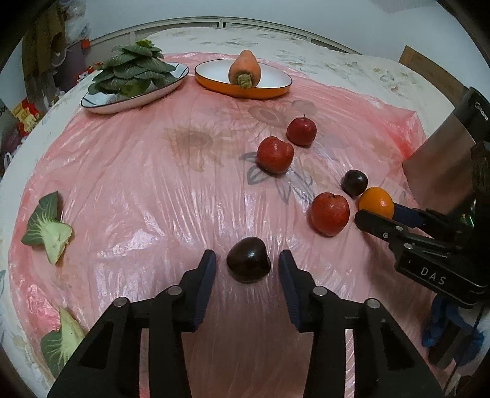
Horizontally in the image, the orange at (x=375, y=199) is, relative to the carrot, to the right.
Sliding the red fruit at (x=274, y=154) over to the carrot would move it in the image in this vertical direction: up.
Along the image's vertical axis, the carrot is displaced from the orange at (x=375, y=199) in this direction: up.
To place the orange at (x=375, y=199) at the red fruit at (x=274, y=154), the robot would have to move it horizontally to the left in the image.
